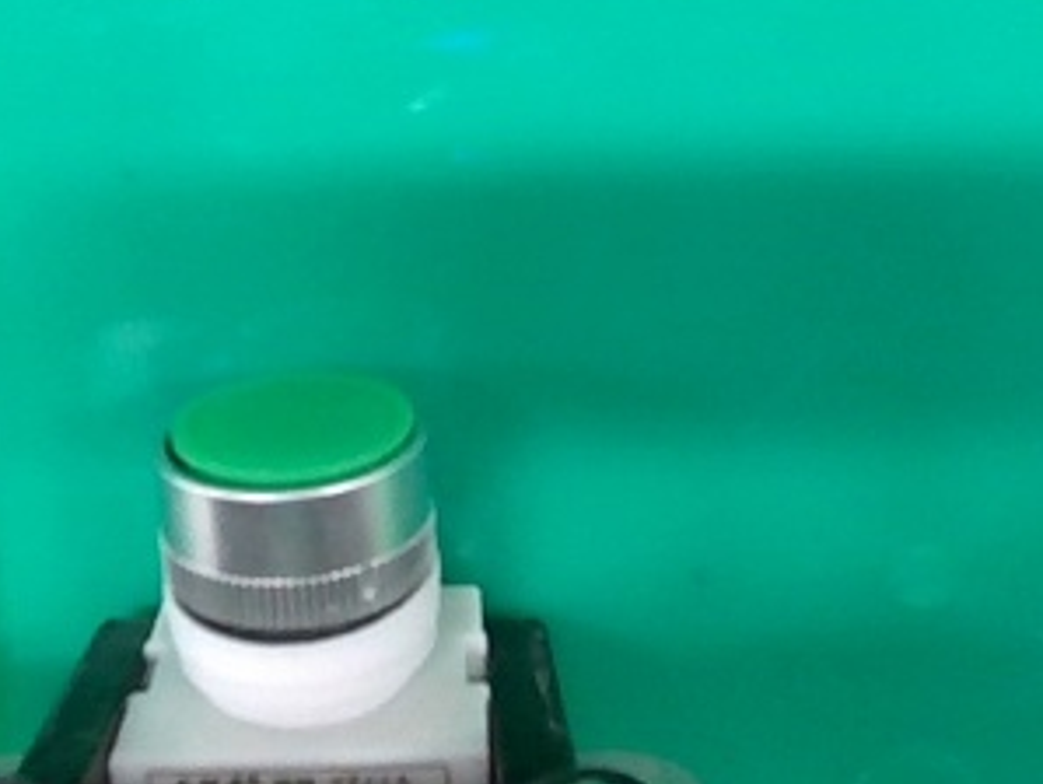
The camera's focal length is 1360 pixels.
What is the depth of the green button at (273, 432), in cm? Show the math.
True span ≈ 2.3 cm
Edges: (173, 432), (411, 432)
Apparent span = 411 − 173 = 238 px
Depth = focal length × true span ÷ apparent span = 1360 × 2.3 ÷ 238 = 13.1 cm
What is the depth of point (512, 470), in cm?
15.5
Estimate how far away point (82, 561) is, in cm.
16.0
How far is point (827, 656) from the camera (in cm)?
15.7
